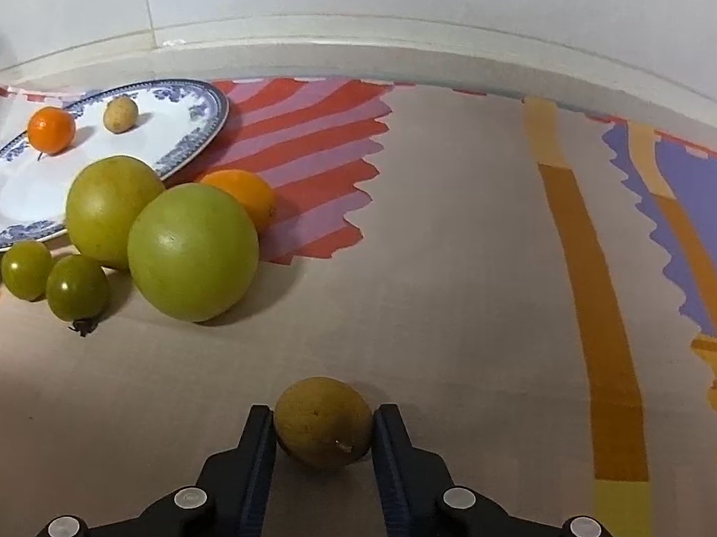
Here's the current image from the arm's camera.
> Would the blue-and-white plate at (12, 200) sit on the left once the photo is rotated through 180 degrees?
no
> Is the blue-and-white plate at (12, 200) most distant from the right or left edge of the photo?
right
